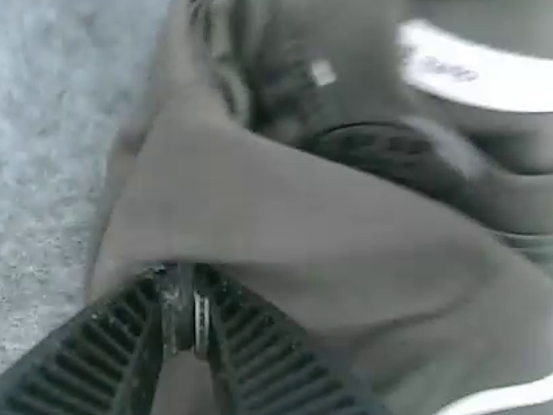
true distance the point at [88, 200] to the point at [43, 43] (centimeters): 3.7
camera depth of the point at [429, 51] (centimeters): 11.3
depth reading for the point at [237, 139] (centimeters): 11.9
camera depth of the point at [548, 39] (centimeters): 11.5
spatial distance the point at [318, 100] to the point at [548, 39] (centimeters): 4.3
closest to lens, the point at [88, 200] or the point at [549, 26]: point at [549, 26]
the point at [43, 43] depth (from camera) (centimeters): 12.8
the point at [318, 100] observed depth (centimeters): 12.0
